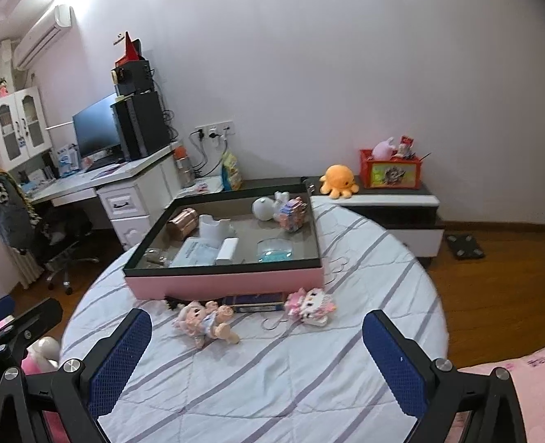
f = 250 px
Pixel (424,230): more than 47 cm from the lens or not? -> yes
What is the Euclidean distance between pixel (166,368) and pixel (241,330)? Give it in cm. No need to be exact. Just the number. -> 10
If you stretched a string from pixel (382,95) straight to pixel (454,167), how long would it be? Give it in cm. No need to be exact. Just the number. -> 66
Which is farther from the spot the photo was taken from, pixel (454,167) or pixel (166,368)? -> pixel (454,167)
